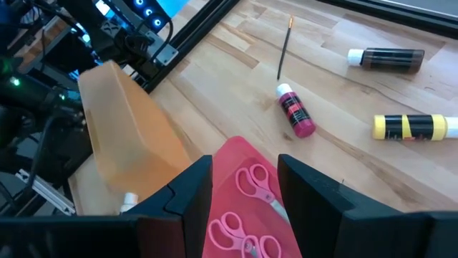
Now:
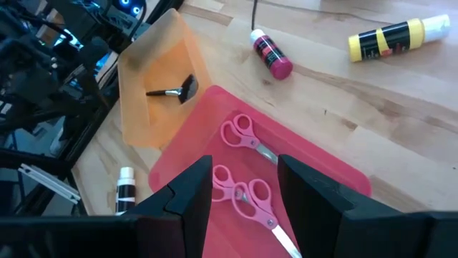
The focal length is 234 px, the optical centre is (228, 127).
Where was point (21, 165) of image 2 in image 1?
[19, 171]
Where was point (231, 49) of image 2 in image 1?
[254, 94]
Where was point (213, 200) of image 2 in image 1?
[221, 247]
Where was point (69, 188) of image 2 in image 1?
[64, 198]
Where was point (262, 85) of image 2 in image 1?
[282, 139]
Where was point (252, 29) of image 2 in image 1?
[278, 78]
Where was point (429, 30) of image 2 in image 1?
[452, 128]
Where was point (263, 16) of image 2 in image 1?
[290, 68]
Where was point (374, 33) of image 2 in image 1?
[400, 118]
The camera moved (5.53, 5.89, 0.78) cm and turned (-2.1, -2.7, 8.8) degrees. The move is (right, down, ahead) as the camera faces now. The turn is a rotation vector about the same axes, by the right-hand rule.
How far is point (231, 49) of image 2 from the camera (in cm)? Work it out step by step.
Same point in image 1: (254, 94)
Lens distortion: small
With the camera's turn undone = (254, 94) rotated by (2.1, 2.7, -8.8) degrees = (259, 81)
Disparity in y = 81 - 49 = 32 px
Pixels from centre = 81 - 127 = -46 px
Depth = (focal length × move down - pixels from centre × move ahead) / disparity = (234 × 5.89 - (-46) × 0.78) / 32 = (1378.26 - (-35.88)) / 32 = 1414.14 / 32 = 44.2 cm
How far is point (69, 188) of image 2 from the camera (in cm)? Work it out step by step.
Same point in image 1: (64, 198)
Lens distortion: small
With the camera's turn undone = (64, 198) rotated by (2.1, 2.7, -8.8) degrees = (93, 209)
Disparity in x = 93 - 69 = 24 px
Pixels from centre = 93 - 228 = -135 px
Depth = (focal length × move right - pixels from centre × move ahead) / disparity = (234 × 5.53 - (-135) × 0.78) / 24 = (1294.02 - (-105.3)) / 24 = 1399.32 / 24 = 58.3 cm
